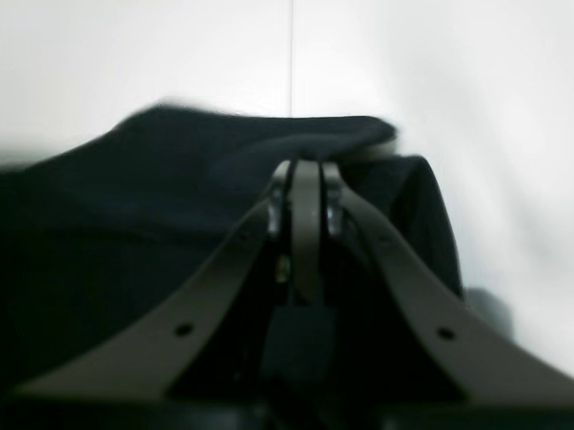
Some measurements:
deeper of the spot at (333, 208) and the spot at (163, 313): The spot at (333, 208).
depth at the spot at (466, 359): 5.0 cm.
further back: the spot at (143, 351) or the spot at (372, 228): The spot at (372, 228).
